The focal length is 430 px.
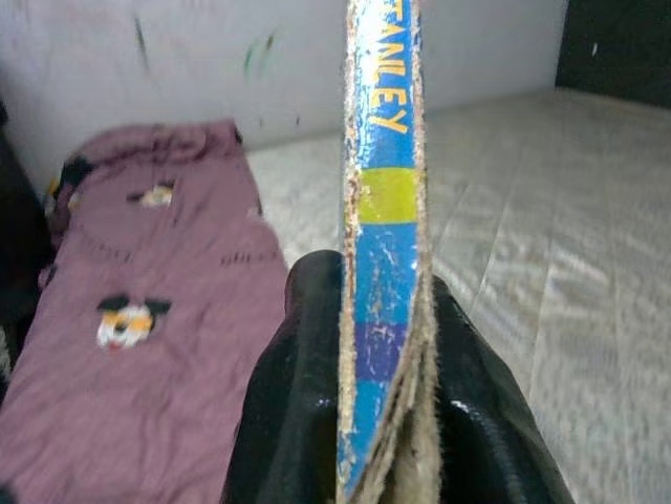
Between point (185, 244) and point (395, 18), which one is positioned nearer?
point (395, 18)

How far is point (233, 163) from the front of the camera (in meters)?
1.134

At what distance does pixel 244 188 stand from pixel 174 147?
0.303 m

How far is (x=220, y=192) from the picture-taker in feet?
3.208

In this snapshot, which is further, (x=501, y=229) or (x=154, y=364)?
(x=501, y=229)

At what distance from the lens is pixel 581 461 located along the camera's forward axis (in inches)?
16.51

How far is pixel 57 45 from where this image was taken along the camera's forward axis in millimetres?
1030

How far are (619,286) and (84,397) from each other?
76.2 cm

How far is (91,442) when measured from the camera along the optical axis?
0.475 m

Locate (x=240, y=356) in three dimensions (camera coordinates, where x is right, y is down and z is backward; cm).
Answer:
(-12.9, 13.8, -55.3)

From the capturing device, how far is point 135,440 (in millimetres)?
471

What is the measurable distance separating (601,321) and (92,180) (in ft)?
3.791

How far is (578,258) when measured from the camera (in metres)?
0.698

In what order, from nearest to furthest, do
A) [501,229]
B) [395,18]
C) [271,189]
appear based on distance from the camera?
1. [395,18]
2. [501,229]
3. [271,189]

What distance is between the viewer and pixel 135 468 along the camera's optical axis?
0.443 metres

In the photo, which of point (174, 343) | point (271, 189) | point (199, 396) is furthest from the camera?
point (271, 189)

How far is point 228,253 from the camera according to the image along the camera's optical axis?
0.768 meters

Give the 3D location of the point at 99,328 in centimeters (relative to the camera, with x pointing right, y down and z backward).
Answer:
(-36.7, 11.8, -64.3)

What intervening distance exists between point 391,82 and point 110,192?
1.118 metres

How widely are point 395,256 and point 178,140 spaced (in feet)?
3.970

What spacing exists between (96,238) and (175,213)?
161 mm

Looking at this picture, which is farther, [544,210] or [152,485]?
[544,210]

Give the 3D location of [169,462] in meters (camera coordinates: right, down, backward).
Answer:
(-0.178, 0.223, -0.442)
